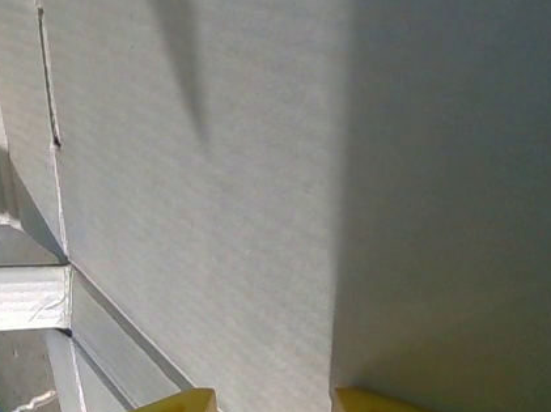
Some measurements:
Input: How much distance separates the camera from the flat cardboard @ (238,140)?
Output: 95 millimeters
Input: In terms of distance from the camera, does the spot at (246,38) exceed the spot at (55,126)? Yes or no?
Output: no
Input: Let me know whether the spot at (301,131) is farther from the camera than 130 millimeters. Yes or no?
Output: no
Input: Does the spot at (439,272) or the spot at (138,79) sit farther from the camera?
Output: the spot at (138,79)
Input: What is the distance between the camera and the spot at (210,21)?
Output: 92 millimeters
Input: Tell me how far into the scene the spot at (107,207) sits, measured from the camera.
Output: 145 millimeters
